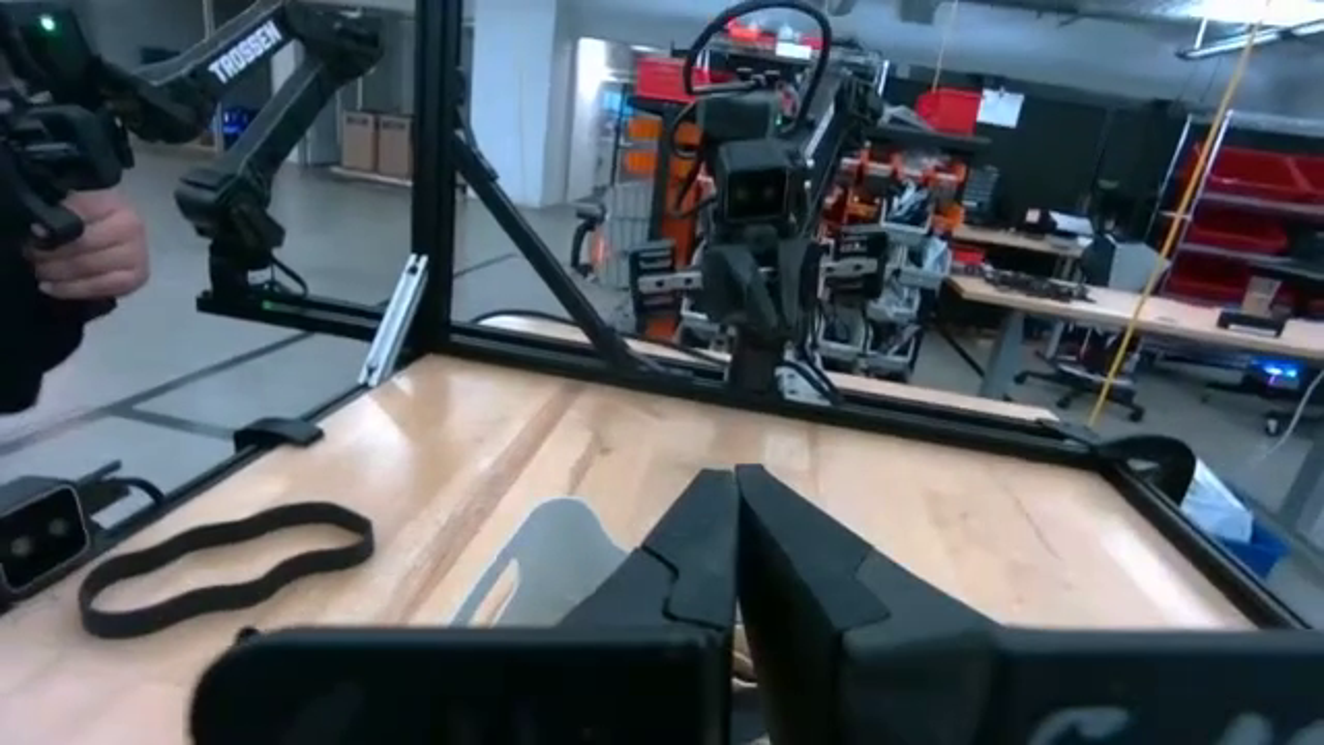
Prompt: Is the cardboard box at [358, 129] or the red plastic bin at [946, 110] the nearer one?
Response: The red plastic bin

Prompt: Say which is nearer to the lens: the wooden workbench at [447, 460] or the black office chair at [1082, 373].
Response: The wooden workbench

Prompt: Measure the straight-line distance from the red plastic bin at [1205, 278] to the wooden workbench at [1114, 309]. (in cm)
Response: Approximately 192.4cm

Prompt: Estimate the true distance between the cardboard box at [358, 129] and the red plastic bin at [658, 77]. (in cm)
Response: Approximately 345.5cm

